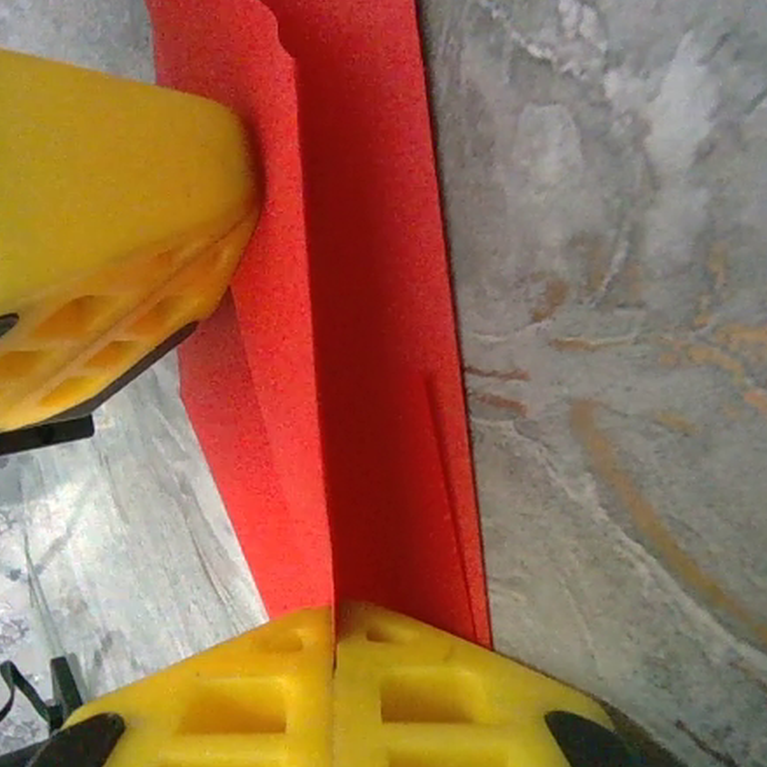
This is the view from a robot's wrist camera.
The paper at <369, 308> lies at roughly 89 millimetres from the camera.
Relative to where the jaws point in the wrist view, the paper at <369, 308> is 42 millimetres up.
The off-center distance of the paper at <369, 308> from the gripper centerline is 4 millimetres right.
